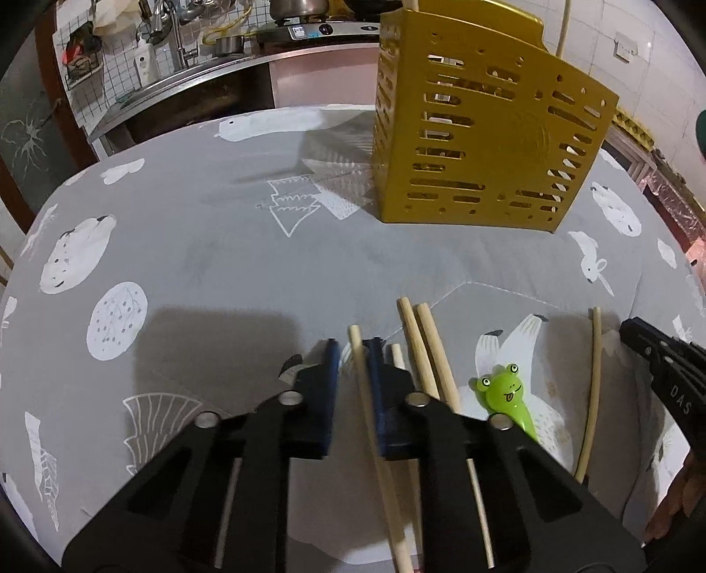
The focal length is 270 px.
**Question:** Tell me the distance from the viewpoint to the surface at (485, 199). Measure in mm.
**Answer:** 156 millimeters

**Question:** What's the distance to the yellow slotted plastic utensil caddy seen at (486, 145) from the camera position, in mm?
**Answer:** 125 millimeters

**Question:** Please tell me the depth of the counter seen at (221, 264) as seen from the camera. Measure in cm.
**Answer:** 15.1 centimeters

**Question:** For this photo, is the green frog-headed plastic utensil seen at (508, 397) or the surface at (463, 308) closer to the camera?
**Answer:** the green frog-headed plastic utensil seen at (508, 397)

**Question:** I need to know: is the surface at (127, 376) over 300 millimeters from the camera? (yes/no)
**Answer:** no

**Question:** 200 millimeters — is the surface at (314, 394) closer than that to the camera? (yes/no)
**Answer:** yes

